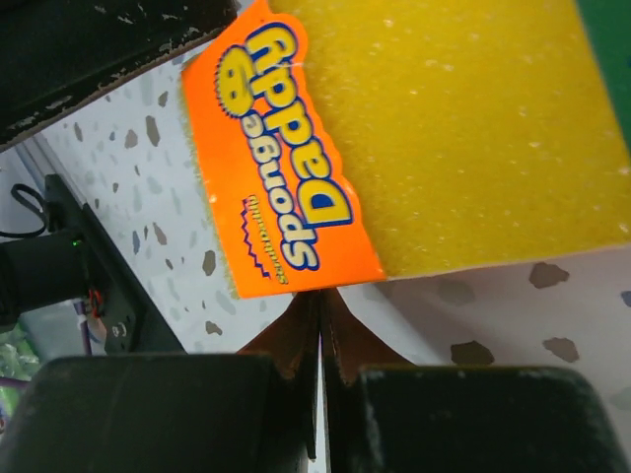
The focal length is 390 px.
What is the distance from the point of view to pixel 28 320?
24.06 inches

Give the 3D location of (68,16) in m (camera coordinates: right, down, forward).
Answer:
(-0.058, -0.052, 0.087)

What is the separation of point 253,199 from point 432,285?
8.2 centimetres

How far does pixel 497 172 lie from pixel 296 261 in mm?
50

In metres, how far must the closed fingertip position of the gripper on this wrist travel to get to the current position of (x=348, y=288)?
0.029

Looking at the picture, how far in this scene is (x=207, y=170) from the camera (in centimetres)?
10.7

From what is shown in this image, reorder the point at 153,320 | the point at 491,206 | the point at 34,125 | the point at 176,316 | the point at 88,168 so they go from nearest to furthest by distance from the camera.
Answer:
the point at 491,206, the point at 34,125, the point at 176,316, the point at 153,320, the point at 88,168

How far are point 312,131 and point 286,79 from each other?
13 mm

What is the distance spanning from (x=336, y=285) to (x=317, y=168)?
0.026 metres

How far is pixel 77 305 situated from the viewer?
0.429 m

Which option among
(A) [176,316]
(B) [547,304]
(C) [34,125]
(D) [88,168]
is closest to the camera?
(C) [34,125]

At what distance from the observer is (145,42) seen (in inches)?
3.75

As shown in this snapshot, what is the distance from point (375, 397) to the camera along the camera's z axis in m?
0.032

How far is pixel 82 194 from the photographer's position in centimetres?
36.6

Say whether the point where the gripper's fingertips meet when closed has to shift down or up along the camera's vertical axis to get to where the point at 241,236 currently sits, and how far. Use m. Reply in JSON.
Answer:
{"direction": "up", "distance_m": 0.020}

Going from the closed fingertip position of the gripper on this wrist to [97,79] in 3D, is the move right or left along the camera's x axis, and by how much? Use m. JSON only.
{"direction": "left", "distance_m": 0.054}

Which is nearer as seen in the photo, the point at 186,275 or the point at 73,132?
the point at 186,275

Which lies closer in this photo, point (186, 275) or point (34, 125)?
point (34, 125)

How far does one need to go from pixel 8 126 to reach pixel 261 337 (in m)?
0.076

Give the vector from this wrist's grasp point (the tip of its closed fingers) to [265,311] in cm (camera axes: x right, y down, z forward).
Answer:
(-3.1, 2.1, 6.9)

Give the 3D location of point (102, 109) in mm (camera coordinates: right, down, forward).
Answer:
(-173, -104, 301)

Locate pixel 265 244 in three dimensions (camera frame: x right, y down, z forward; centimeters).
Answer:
(-1.5, 0.1, 9.9)

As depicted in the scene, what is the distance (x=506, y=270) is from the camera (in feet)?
0.422

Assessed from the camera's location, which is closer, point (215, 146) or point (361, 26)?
point (361, 26)

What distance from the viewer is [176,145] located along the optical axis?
24.1 centimetres

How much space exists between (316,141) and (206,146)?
3.9 cm

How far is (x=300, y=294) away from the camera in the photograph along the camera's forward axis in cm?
12.3
